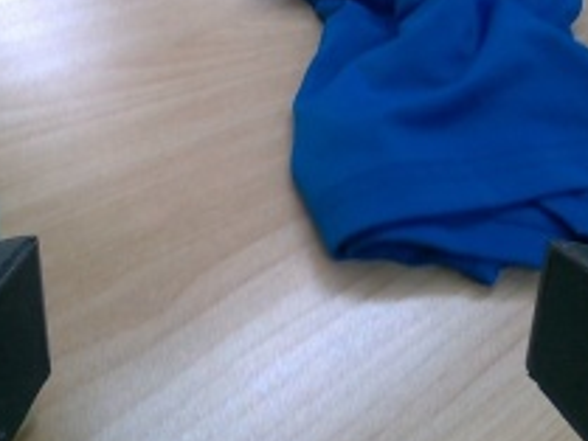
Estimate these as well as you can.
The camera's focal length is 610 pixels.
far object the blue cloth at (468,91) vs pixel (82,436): The blue cloth at (468,91)
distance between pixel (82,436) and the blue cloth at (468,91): 16 cm
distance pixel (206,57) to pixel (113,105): 5 cm
